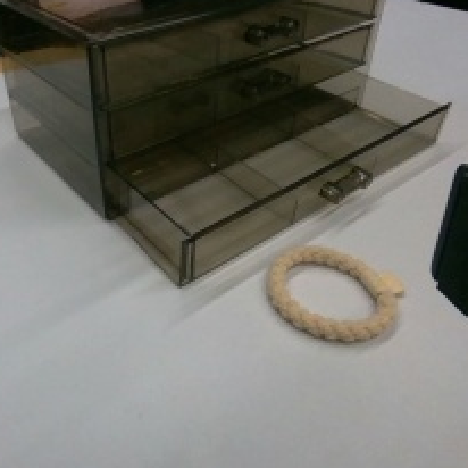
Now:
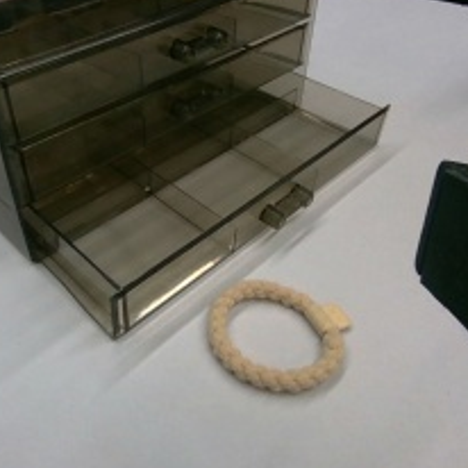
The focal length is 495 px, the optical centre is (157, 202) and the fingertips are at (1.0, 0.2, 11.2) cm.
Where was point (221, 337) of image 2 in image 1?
[280, 290]
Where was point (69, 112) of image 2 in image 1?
[153, 82]
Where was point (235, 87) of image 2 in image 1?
[300, 78]
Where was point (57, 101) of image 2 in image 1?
[144, 70]
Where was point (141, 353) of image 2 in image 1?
[205, 299]
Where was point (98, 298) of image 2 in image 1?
[166, 252]
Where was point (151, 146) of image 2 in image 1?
[219, 127]
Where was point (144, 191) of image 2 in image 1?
[210, 167]
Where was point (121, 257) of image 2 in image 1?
[188, 221]
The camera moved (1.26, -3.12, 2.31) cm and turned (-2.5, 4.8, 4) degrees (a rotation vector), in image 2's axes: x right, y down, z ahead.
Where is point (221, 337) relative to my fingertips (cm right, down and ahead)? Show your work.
Same point in image 1: (280, 290)
Lens distortion: small
Without the rotation = (280, 290) rotated by (2.5, -4.8, -4) degrees = (241, 259)
Shift in y = 259 - 337 = -78 px
Pixels from centre = 259 - 202 = 57 px
Depth = (focal length * move down - pixels from centre * move ahead) / shift = (495 * (-3.12) - 57 * 2.31) / (-78) = (-1544.4 - 131.67) / (-78) = -1676.07 / (-78) = 21.5 cm
Right of the camera = (x - centre x) * depth / focal length = (221 - 157) * 21.5 / 495 = 2.8 cm
Down from the camera = (y - centre y) * depth / focal length = (337 - 202) * 21.5 / 495 = 5.9 cm
From the fingertips = (right, down, depth) - fingertips = (2.8, 5.9, 21.5) - (1.0, 0.2, 11.2) = (1.8, 5.7, 10.3) cm
Would closing now pinch that exact spot? no
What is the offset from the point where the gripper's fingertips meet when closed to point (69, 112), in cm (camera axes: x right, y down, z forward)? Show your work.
Same point in image 1: (153, 82)
Lens distortion: small
Without the rotation = (153, 82) rotated by (2.5, -4.8, -4) degrees = (102, 60)
Shift in y = 60 - 112 = -52 px
Pixels from centre = 60 - 202 = -142 px
Depth = (focal length * move down - pixels from centre * move ahead) / shift = (495 * (-3.12) - (-142) * 2.31) / (-52) = (-1544.4 - (-328.02)) / (-52) = -1216.38 / (-52) = 23.4 cm
Right of the camera = (x - centre x) * depth / focal length = (69 - 157) * 23.4 / 495 = -4.2 cm
Down from the camera = (y - centre y) * depth / focal length = (112 - 202) * 23.4 / 495 = -4.3 cm
From the fingertips = (right, down, depth) - fingertips = (-4.2, -4.3, 23.4) - (1.0, 0.2, 11.2) = (-5.2, -4.5, 12.2) cm
Would closing now pinch that exact spot? no
